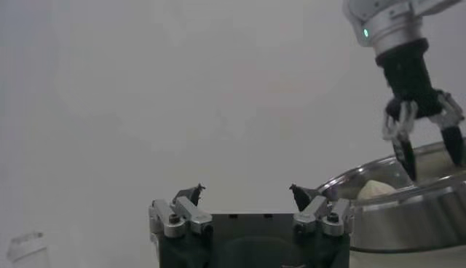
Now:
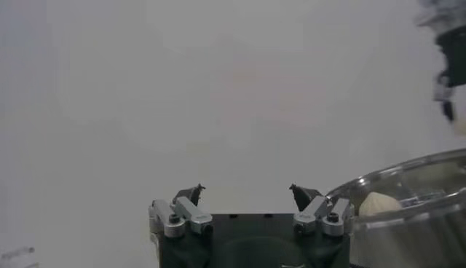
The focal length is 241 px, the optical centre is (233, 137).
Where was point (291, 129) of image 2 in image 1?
[292, 119]
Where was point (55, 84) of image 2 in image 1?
[60, 74]
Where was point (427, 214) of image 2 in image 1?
[421, 196]
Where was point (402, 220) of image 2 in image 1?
[396, 203]
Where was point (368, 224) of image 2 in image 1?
[364, 207]
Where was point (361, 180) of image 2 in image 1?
[360, 169]
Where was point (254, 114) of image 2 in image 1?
[255, 105]
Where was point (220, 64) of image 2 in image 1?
[222, 55]
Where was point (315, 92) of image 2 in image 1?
[316, 82]
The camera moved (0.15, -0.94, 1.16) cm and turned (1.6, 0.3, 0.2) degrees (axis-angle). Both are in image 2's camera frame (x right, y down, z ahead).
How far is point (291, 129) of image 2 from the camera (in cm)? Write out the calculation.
Match in image 1: (292, 119)
Lens distortion: small
Corrected for the turn = (292, 119) rotated by (-1.6, -0.3, -0.2) degrees = (291, 126)
Parallax in y = 126 − 129 = -3 px, too small to triangulate
Depth by eye ≈ 68.7 cm
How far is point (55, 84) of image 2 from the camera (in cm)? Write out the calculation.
Match in image 1: (60, 74)
Lens distortion: small
Corrected for the turn = (60, 74) rotated by (-1.6, -0.3, -0.2) degrees = (59, 82)
Parallax in x = 59 − 55 = 4 px, too small to triangulate
Depth by eye ≈ 64.2 cm
